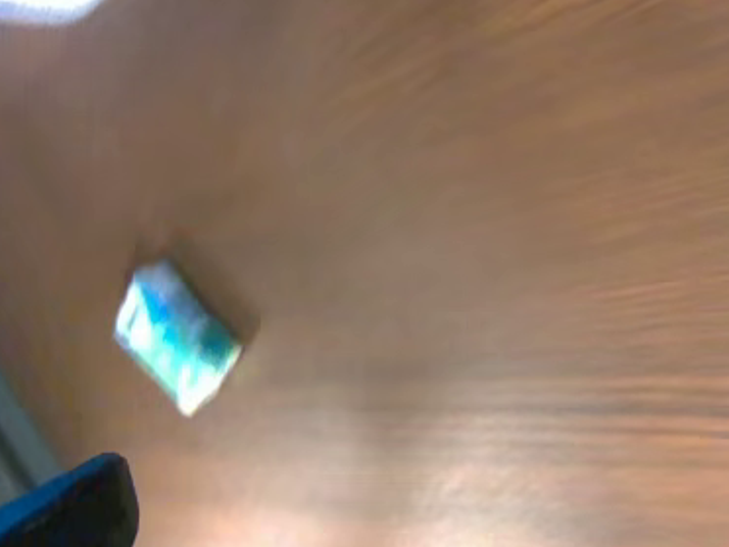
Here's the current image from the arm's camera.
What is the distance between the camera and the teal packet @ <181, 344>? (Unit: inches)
14.6
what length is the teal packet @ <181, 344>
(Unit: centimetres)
7.9
